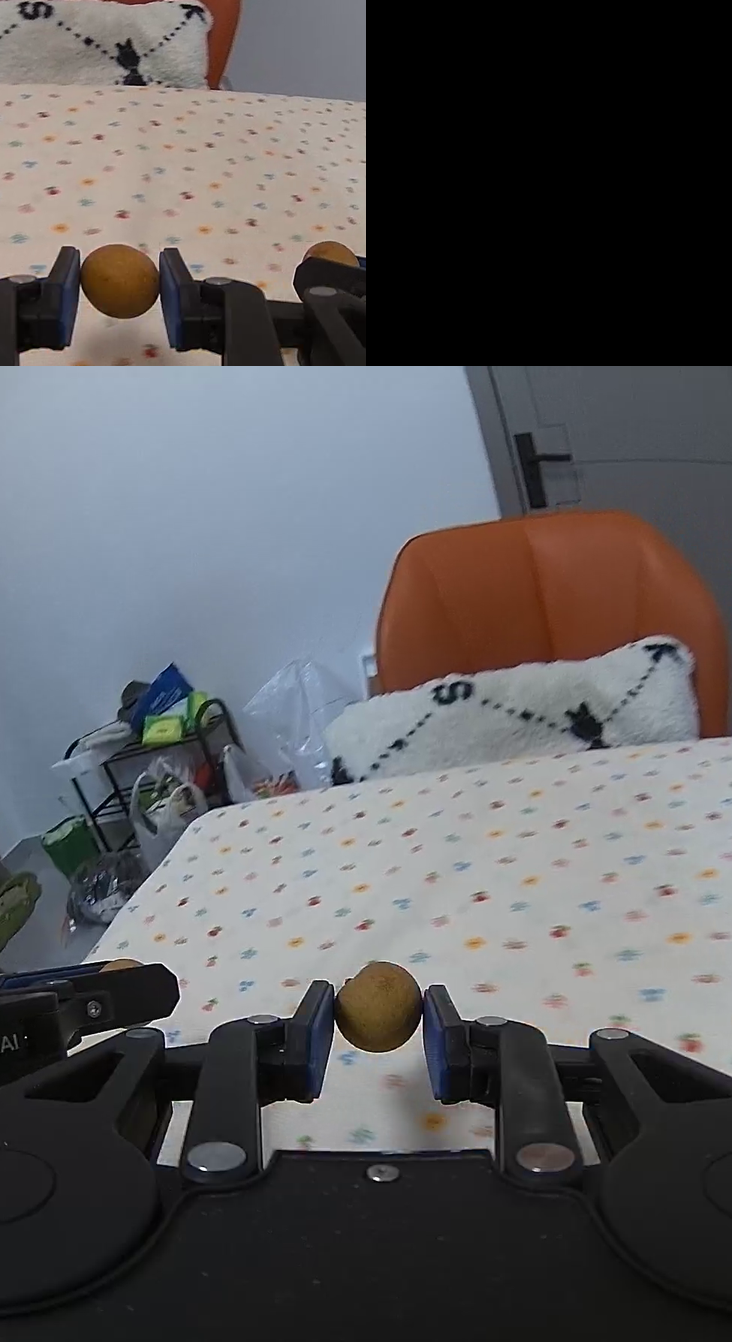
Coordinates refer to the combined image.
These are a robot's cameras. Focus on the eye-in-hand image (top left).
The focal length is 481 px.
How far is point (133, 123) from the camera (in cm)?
37.3
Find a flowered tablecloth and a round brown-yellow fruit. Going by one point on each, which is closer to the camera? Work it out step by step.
Flowered tablecloth: pixel (128, 153), depth: about 33.9 cm
Round brown-yellow fruit: pixel (120, 281), depth: about 13.4 cm
Depths: 13.4 < 33.9
Answer: round brown-yellow fruit
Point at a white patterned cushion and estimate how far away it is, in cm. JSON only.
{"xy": [64, 40], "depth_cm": 65.8}
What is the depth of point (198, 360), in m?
0.208
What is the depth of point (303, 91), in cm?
160.2
